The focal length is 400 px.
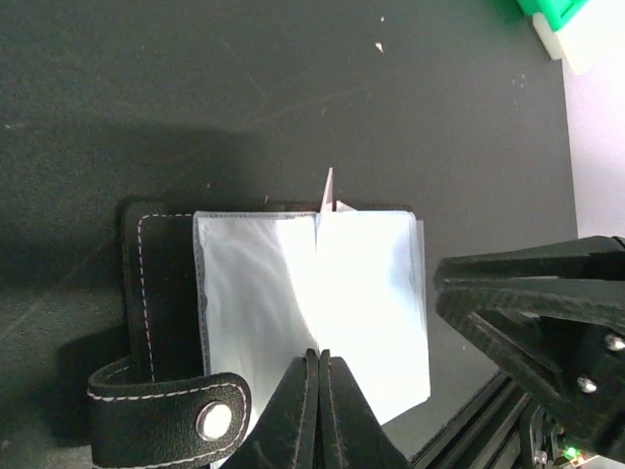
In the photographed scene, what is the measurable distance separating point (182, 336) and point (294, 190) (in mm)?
70

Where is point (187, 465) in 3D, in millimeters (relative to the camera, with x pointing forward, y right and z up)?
(93, -29, -54)

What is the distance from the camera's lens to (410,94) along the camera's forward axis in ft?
0.76

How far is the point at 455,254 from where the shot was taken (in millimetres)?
264

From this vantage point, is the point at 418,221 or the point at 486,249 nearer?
the point at 418,221

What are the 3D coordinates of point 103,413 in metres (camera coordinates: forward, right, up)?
(0.089, -0.047, -0.040)

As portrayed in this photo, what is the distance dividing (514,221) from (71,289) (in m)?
0.36

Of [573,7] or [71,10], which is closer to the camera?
[71,10]

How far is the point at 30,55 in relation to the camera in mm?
96

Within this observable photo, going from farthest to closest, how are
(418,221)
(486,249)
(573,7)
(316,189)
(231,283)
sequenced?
(573,7)
(486,249)
(418,221)
(316,189)
(231,283)

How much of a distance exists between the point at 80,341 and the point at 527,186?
41.0 centimetres

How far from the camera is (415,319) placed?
0.20 m

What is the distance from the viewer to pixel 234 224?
0.13 m

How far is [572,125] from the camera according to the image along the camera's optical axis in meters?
0.59

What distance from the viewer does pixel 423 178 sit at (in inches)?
9.36

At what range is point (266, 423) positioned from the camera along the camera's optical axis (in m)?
0.06

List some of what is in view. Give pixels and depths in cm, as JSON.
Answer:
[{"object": "open card holder", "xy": [158, 287], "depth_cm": 11.3}]

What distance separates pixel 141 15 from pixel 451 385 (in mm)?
249
